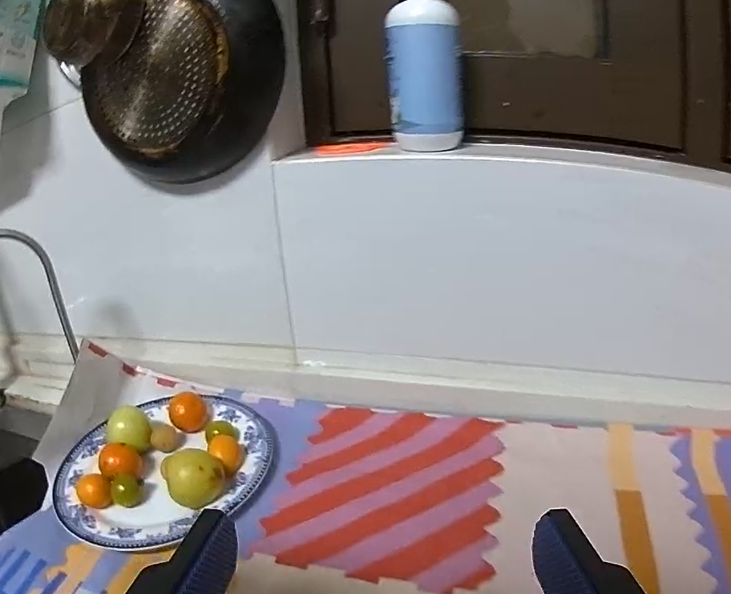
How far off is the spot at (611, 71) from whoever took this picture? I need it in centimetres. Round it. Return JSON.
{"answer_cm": 38}
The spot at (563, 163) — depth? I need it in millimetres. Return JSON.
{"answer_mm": 364}
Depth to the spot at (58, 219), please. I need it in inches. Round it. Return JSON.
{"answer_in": 21}
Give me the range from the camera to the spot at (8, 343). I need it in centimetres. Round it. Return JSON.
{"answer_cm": 64}
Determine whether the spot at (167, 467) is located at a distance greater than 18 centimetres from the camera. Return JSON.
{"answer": true}
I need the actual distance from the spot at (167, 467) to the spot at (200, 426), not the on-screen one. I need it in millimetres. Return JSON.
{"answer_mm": 108}
